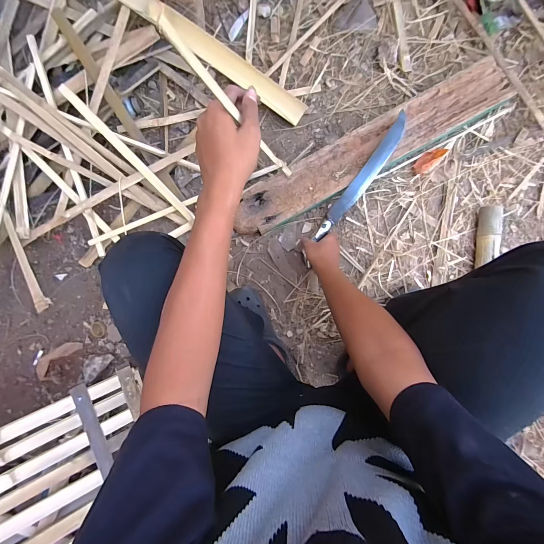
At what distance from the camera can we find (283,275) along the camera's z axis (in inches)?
29.07

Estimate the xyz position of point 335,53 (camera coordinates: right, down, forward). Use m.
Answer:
(0.155, -0.537, 0.710)

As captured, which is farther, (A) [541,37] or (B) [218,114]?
(A) [541,37]

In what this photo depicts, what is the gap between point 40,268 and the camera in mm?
764

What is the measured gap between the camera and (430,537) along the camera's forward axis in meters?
0.23

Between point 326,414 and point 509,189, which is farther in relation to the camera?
point 509,189

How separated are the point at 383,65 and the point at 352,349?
2.303 ft

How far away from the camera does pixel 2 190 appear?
69.5cm

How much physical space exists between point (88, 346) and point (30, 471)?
0.27 metres

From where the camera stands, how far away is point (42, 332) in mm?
746

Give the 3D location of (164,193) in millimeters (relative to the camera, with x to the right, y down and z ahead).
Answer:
(-262, -193, 707)

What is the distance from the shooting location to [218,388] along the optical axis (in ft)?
1.37

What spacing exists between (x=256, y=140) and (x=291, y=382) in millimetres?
393

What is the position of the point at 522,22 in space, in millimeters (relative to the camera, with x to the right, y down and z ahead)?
(589, -587, 679)

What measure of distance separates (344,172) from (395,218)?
0.565 feet

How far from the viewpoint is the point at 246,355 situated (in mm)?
437

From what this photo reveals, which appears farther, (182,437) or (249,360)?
(249,360)

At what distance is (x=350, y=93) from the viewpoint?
724mm

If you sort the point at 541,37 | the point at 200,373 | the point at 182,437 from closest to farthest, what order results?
the point at 182,437, the point at 200,373, the point at 541,37

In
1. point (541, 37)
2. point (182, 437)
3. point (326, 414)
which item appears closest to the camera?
point (182, 437)

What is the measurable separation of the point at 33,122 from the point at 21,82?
82 millimetres

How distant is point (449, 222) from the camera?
0.70m

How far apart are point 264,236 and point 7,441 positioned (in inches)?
27.77
